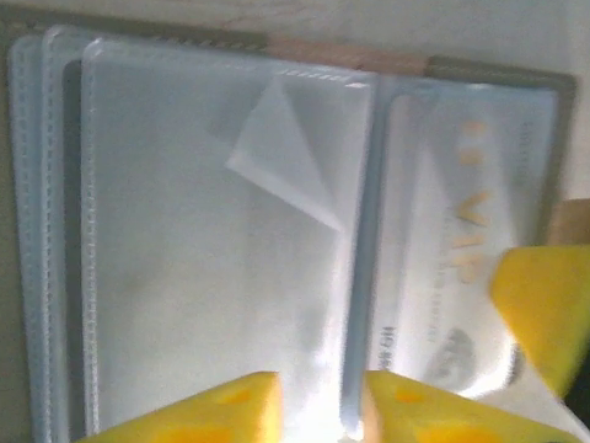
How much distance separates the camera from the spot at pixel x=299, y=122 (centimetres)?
10.9 cm
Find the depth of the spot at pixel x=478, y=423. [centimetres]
6.9 cm
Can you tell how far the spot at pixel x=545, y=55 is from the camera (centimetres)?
13.8 cm
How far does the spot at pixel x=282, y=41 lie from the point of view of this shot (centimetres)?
10.3 cm
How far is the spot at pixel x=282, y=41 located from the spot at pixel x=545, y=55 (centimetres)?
8.5 cm
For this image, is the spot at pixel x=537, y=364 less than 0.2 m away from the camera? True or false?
True
